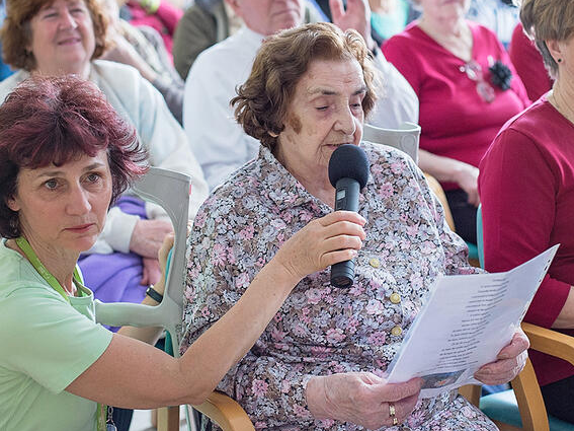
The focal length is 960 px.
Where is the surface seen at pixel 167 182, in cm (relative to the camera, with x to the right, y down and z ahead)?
(-23, -6, 185)

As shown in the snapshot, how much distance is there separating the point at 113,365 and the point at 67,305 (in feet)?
0.39

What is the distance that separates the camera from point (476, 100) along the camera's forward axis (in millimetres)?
3131

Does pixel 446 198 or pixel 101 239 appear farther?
pixel 446 198

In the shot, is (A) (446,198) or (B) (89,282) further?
(A) (446,198)

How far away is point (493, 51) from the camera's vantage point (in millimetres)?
3308

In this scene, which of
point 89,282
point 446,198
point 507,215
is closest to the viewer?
point 507,215

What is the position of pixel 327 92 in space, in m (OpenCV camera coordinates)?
(0.07, -0.22, 1.74)

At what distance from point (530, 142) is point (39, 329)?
1050 millimetres

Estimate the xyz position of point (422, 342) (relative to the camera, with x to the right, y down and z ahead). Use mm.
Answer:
(195, 182, 1375)

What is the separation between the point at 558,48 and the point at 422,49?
44.6 inches

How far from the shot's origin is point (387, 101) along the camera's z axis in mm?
2882

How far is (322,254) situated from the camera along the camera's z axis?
1427 mm

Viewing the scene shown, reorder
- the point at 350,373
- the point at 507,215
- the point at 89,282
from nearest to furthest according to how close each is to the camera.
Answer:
the point at 350,373 → the point at 507,215 → the point at 89,282

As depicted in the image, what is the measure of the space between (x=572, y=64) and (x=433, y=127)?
3.54 ft

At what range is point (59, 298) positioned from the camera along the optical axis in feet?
4.72

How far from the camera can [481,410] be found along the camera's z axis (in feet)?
6.53

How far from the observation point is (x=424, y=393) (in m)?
1.59

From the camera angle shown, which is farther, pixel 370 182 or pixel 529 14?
pixel 529 14

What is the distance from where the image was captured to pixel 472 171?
2.97 meters

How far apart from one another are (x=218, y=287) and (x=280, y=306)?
0.41 feet

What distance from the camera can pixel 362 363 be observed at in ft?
5.57

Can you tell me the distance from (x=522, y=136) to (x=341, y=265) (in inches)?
27.7
